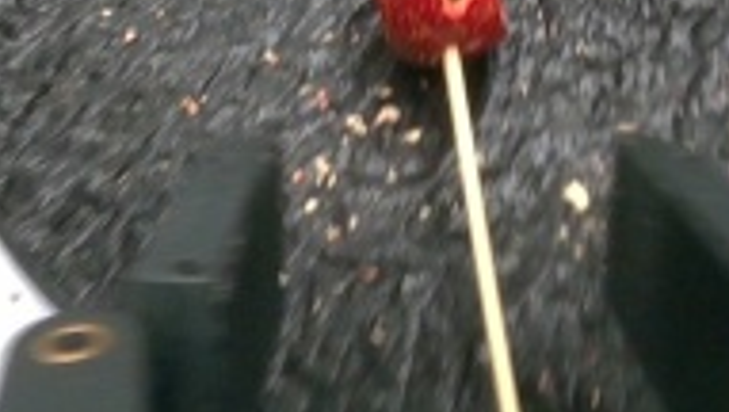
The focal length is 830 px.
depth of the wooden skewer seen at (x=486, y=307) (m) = 0.123
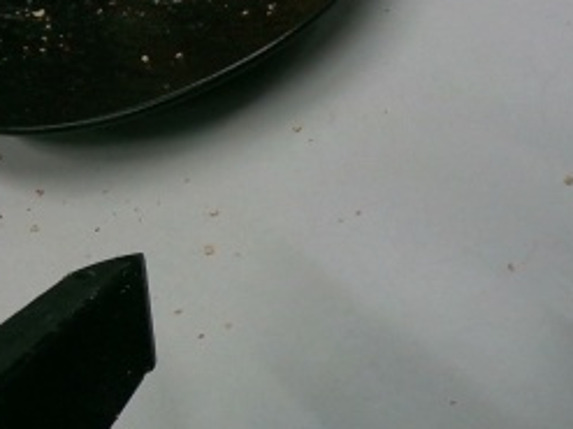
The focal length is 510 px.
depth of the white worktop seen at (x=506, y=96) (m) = 0.152
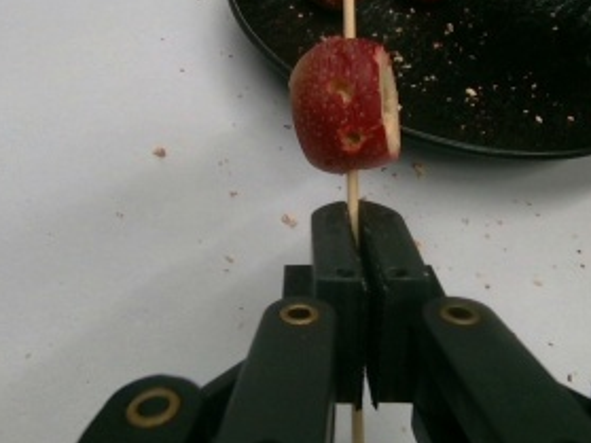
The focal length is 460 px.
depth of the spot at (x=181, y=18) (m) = 0.218
